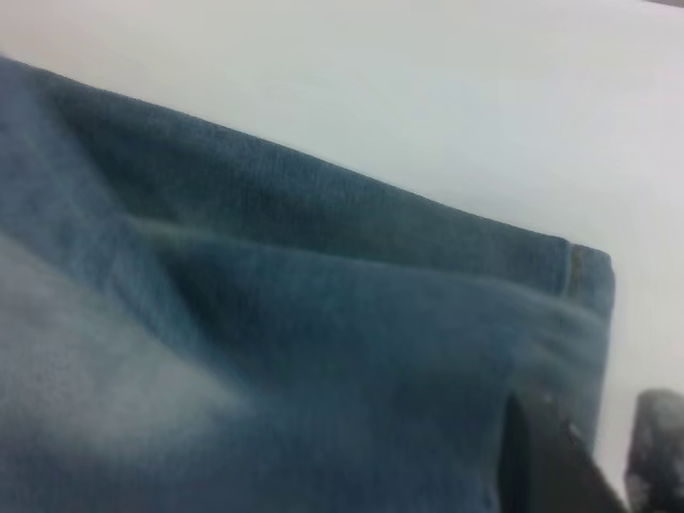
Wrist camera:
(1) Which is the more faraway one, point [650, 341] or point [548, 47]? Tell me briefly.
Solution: Point [548, 47], by depth.
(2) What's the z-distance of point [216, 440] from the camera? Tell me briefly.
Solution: Looks like 24.0 centimeters.
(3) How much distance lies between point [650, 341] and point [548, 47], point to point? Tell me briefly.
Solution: Best guess: 13.5 centimeters.
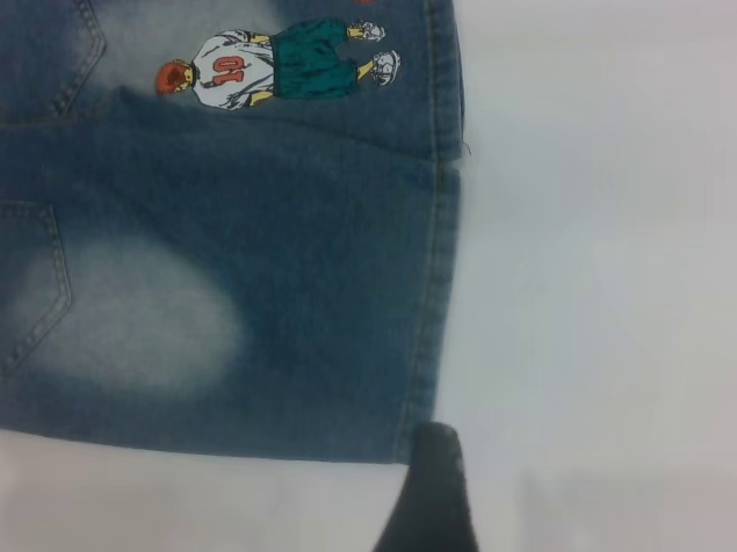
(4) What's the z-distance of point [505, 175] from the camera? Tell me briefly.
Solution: Looks like 45.3 centimeters.
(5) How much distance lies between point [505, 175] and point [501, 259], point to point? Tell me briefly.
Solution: Best guess: 5.6 centimeters.
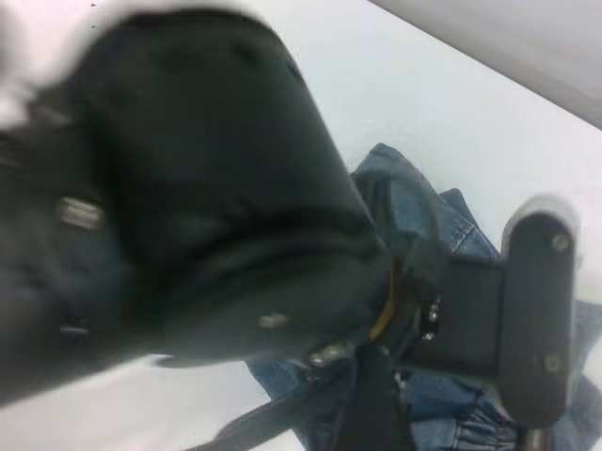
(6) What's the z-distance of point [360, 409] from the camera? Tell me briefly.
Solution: Looks like 9.8 centimeters.
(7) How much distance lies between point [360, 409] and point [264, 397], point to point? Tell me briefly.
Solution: Best guess: 36.9 centimeters.
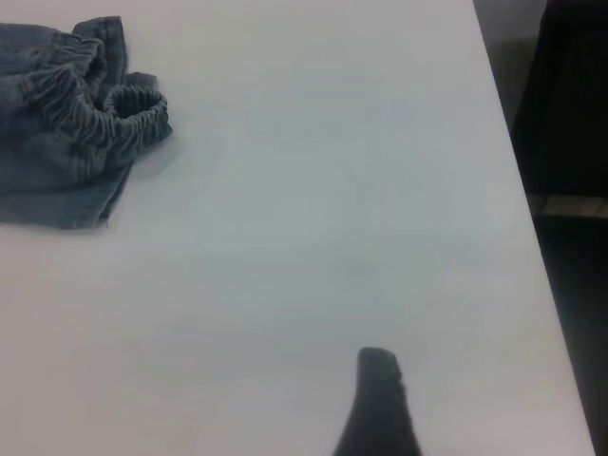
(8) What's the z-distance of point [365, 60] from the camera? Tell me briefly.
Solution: Looks like 61.0 centimeters.
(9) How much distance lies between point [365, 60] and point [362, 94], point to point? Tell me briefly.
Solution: Best guess: 5.1 centimeters.
